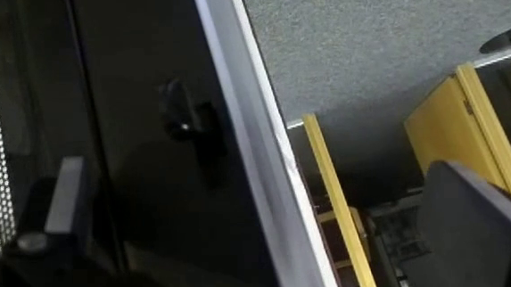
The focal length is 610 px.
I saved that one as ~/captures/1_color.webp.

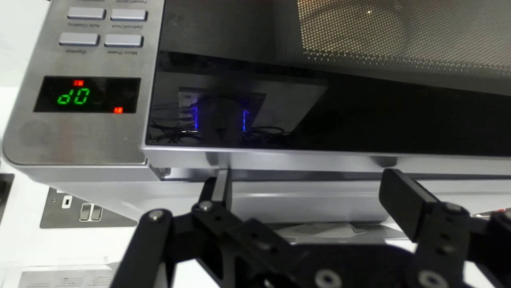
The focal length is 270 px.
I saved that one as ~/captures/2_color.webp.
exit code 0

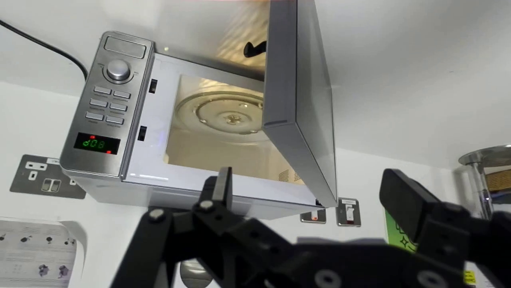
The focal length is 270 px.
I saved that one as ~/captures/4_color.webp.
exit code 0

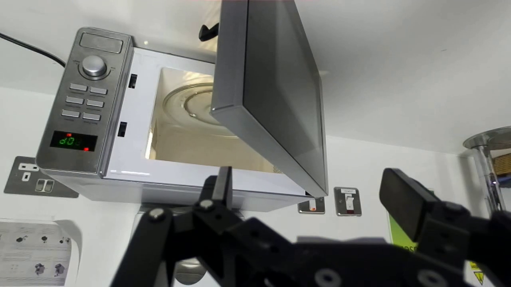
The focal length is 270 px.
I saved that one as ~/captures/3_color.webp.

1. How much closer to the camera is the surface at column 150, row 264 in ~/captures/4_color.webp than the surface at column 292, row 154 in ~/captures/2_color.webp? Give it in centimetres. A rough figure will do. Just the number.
6
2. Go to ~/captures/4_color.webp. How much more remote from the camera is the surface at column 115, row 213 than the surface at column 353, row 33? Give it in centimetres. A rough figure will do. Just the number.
20
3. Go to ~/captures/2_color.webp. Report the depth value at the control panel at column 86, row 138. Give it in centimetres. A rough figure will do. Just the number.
15
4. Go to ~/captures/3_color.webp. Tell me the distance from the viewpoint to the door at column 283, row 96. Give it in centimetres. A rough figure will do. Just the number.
28
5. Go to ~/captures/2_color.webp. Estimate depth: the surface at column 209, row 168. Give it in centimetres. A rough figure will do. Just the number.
16
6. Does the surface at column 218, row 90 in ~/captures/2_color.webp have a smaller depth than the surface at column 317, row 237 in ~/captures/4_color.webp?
yes
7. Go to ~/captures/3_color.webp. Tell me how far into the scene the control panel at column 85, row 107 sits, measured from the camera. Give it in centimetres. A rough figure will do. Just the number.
40
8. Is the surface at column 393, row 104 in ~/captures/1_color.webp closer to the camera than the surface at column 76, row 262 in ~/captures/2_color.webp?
no
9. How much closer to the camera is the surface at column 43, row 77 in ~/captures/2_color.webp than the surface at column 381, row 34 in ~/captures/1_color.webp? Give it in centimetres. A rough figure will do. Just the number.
303
